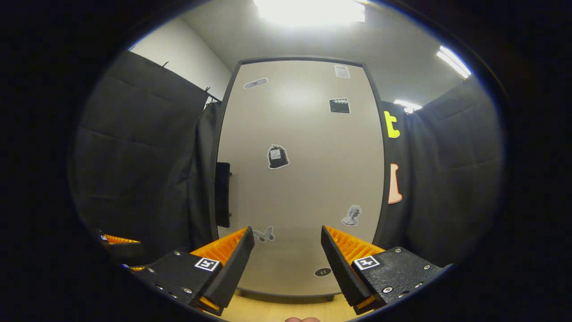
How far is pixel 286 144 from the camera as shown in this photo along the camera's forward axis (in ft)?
0.92

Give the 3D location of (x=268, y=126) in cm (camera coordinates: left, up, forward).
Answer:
(3.7, 9.0, 29.0)

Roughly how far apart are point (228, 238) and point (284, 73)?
0.40 metres

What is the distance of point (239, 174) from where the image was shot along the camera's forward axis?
0.942 ft

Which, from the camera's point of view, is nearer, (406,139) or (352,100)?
(352,100)

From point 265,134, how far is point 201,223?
3.046ft

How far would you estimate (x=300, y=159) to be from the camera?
0.27m

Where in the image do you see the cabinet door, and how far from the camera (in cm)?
(304, 179), 27.0 cm

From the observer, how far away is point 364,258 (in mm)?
64

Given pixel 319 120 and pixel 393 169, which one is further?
pixel 393 169

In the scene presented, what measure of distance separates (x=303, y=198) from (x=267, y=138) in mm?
152

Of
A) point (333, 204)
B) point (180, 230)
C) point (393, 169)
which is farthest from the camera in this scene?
point (393, 169)

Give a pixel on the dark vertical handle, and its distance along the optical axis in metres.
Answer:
(222, 194), 0.265 metres

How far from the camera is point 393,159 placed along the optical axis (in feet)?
2.86

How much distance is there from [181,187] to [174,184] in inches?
2.40

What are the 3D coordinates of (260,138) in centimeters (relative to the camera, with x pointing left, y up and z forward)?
(5.4, 6.2, 28.9)

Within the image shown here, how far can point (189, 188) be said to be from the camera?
860 millimetres

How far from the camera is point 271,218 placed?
27.1cm

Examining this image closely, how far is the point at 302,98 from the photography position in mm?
286
